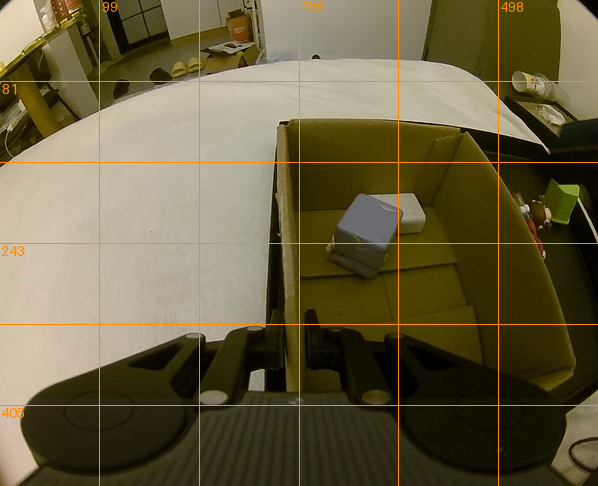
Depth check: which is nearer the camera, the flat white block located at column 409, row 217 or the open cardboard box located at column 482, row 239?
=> The open cardboard box.
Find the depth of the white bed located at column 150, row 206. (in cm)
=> About 28.9 cm.
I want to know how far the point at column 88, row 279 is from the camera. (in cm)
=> About 24.3 cm.
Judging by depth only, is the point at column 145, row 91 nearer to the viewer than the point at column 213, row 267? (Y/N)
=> N.
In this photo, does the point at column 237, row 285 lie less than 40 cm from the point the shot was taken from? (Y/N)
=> Y.
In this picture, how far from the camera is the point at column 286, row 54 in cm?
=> About 120.6 cm.
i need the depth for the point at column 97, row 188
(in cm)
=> About 31.7 cm.
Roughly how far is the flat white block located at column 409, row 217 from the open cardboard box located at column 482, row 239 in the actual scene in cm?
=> About 6.6 cm.
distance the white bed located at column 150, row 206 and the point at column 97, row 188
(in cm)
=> About 12.3 cm.
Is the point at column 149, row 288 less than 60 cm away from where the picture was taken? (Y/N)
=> Y.
